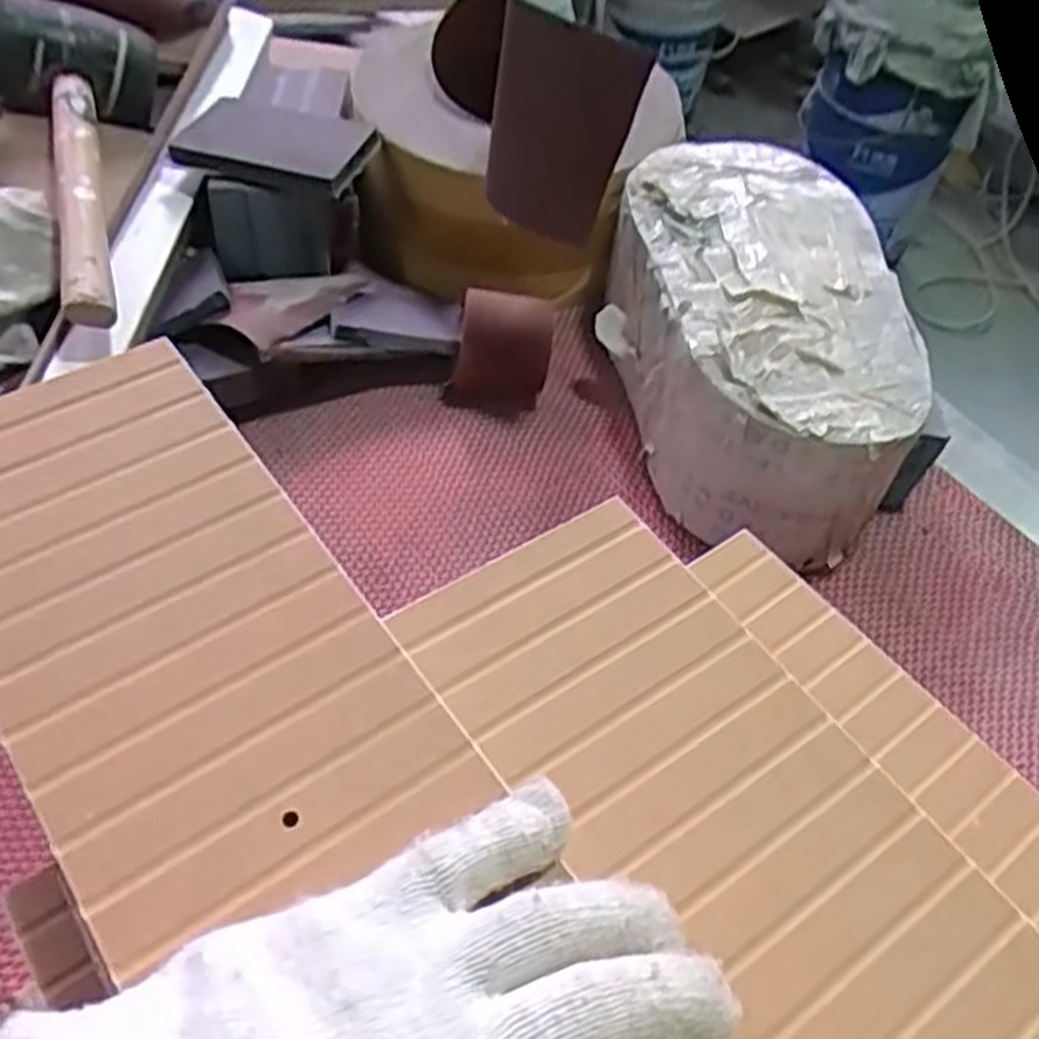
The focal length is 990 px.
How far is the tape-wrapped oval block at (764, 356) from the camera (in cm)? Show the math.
Edge pixels: (789, 149), (789, 566)
True span ≈ 27.6 cm
Span in pixels = 566 - 149 = 417 px
Depth = focal length · true span / span in pixels = 990 · 27.6 / 417 = 65.5 cm
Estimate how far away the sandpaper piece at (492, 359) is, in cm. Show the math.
Edge pixels: (513, 294), (488, 412)
True span ≈ 8.2 cm
Span in pixels = √((513 - 488)² + (412 - 294)²) = 121 px
Depth = focal length · true span / span in pixels = 990 · 8.2 / 121 = 67.1 cm
